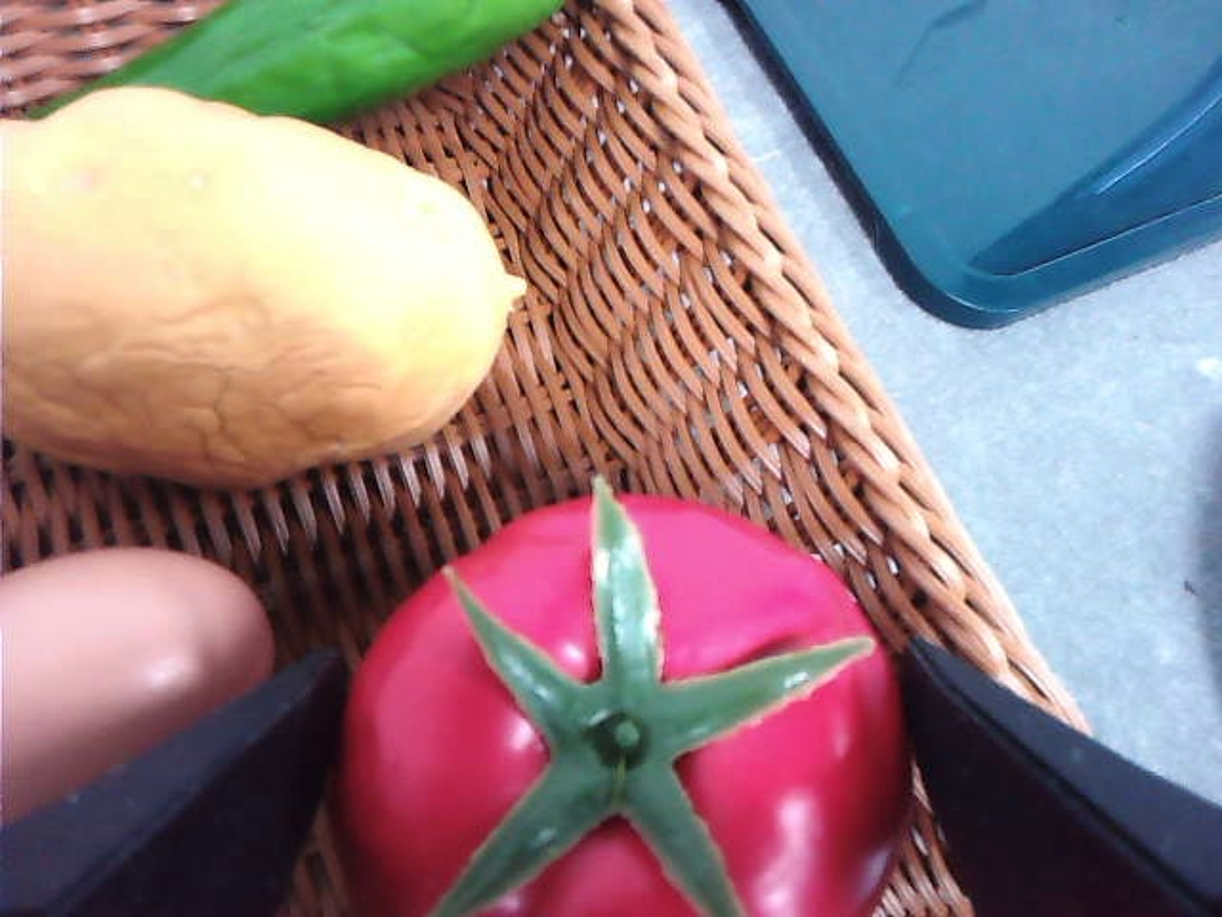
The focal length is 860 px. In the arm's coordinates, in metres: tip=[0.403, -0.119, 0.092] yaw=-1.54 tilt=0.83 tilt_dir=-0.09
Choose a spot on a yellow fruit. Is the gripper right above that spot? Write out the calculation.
Yellow fruit: at (231, 287)
Where the gripper would land: (632, 667)
Offset right in the picture: about -0.061 m
Offset up in the picture: about 0.053 m
Picture right, in the arm's axes = (cos(yaw), sin(yaw)) = (cos(-1.54), sin(-1.54)) = (0.031, -1.000)
Picture up, in the arm's axes = (-sin(yaw), cos(yaw)) = (1.000, 0.031)
Move = offset right * picture right + offset up * picture up = -0.061 * (0.031, -1.000) + 0.053 * (1.000, 0.031) = (0.051, 0.063) m
Goal = tip + move = (0.403, -0.119) + (0.051, 0.063) = (0.454, -0.056) m
Length of the move = sqrt(0.051^2 + 0.063^2) = 0.081 m
Lined up (within 0.02 m)? 0.081 >= 0.02, so no
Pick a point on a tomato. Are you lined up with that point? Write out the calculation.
Tomato: at (629, 726)
Where the gripper would land: (632, 667)
Offset right in the picture: about -0.003 m
Offset up in the picture: about -0.011 m
Picture right, in the arm's axes = (cos(yaw), sin(yaw)) = (cos(-1.54), sin(-1.54)) = (0.031, -1.000)
Picture up, in the arm's axes = (-sin(yaw), cos(yaw)) = (1.000, 0.031)
Move = offset right * picture right + offset up * picture up = -0.003 * (0.031, -1.000) + (-0.011) * (1.000, 0.031) = (-0.011, 0.003) m
Goal = tip + move = (0.403, -0.119) + (-0.011, 0.003) = (0.392, -0.116) m
Length of the move = sqrt((-0.011)^2 + 0.003^2) = 0.011 m
Lined up (within 0.02 m)? 0.011 < 0.02, so yes
